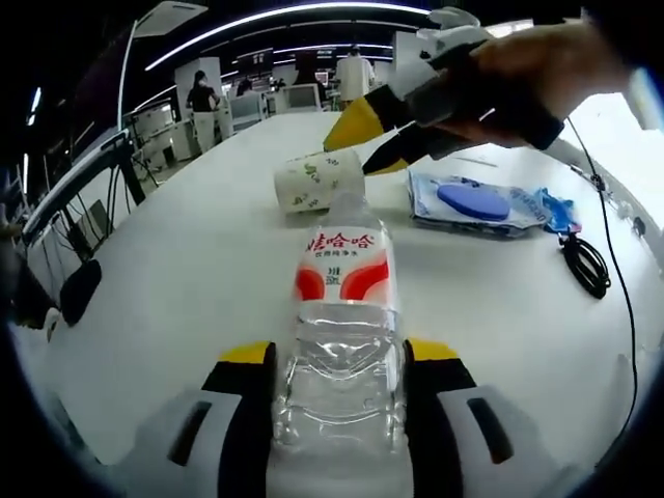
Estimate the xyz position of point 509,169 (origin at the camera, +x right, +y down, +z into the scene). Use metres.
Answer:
(0.416, -0.187, 0.387)

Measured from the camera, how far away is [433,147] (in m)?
0.164

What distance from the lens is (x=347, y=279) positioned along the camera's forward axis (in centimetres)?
9.5

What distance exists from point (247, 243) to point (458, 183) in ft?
0.943

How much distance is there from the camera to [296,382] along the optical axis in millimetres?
70

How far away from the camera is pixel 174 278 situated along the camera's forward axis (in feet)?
0.535

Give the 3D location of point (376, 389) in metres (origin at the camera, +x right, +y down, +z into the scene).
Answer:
(0.014, 0.054, 0.068)

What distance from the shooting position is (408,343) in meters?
0.100

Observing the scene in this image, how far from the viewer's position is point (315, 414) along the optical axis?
61 mm

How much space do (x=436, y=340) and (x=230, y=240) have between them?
7.93 inches

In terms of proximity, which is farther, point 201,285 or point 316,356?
point 201,285

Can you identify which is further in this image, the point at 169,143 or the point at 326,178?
the point at 169,143

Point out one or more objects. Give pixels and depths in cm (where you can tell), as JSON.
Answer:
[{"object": "clear water bottle", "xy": [342, 333]}, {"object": "paper cup", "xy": [316, 182], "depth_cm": 19.0}, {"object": "coiled black cable", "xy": [586, 265]}, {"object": "white table", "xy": [187, 260], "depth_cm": 18.0}, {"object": "wet wipes pack", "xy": [478, 202], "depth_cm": 22.7}]

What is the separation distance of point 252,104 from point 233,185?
273.6 cm

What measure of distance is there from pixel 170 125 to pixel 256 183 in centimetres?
438.1

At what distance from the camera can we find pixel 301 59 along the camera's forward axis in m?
2.231

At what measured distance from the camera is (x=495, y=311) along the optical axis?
0.437 feet

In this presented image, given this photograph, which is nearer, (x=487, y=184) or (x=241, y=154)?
(x=487, y=184)
